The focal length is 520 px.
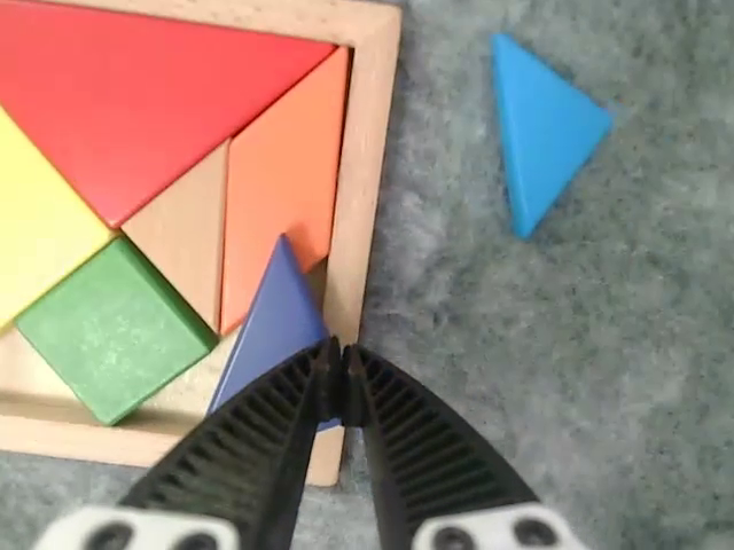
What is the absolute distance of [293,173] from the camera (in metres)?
0.12

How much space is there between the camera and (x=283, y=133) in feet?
0.40

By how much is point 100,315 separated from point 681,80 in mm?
155

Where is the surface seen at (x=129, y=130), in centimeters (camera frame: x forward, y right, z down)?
(12.2, -5.4, -3.2)

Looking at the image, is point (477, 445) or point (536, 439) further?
point (536, 439)

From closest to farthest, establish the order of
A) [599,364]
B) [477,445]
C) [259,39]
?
[477,445] → [259,39] → [599,364]

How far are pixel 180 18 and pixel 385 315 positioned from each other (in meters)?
0.09

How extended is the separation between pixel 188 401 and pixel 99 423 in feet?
0.07

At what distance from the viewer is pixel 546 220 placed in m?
0.13

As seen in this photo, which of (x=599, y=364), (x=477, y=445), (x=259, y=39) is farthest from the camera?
(x=599, y=364)

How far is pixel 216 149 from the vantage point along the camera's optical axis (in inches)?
4.84

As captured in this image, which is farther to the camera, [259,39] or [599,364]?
[599,364]

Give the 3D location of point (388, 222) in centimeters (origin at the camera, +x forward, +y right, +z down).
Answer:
(13.5, 0.7, -1.2)

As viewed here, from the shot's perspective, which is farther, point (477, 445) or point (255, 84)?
point (255, 84)

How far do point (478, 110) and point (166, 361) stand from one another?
0.329 feet

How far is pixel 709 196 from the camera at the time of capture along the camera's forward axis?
0.433 ft

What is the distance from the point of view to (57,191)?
12.5 cm

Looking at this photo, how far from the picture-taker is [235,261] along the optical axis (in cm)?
12.8

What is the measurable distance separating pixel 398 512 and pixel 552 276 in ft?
0.26

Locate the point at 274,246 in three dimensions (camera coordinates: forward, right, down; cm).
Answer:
(12.4, -2.1, -0.5)

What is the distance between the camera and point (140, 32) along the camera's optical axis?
118 mm

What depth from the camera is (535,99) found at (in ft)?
0.40
